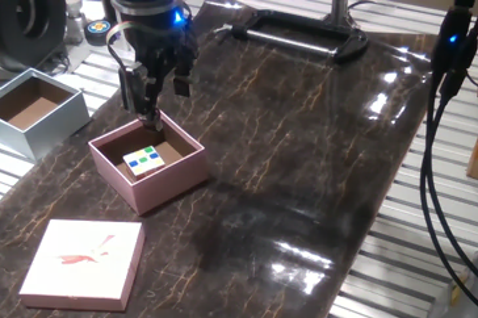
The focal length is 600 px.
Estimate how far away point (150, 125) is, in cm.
79.9
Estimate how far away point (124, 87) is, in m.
0.743
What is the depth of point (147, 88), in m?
0.770
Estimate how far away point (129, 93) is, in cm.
74.6
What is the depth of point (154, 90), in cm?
76.6
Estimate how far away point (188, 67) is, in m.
0.830
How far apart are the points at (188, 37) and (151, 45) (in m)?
0.098
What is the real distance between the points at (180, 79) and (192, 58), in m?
0.034
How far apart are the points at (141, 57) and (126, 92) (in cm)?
4.6
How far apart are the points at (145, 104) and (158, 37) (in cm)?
9.0
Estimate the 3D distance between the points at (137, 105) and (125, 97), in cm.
1.8
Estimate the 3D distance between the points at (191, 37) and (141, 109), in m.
0.134
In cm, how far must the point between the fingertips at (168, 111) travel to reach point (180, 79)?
4.9
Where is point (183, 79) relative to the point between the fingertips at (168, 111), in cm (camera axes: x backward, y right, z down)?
-0.4, 2.0, -4.5
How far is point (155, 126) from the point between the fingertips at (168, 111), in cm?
5.0
